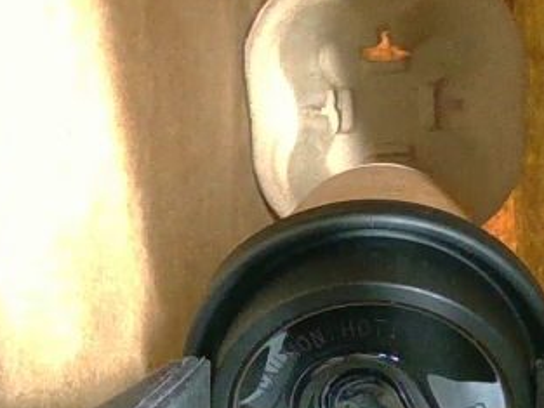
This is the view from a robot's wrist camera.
### depth of the surface at (444, 391)
[A] 55.2 centimetres
[B] 13.4 centimetres
[C] 27.1 centimetres
[B]

### Quick one: depth of the surface at (482, 297)?
[A] 7.5 centimetres
[B] 13.3 centimetres
[B]

### Looking at this photo, what's the depth of the surface at (445, 289)?
[A] 27.6 centimetres
[B] 13.0 centimetres
[B]

### Find the depth of the surface at (291, 242).
[A] 7.4 centimetres
[B] 14.7 centimetres
[B]

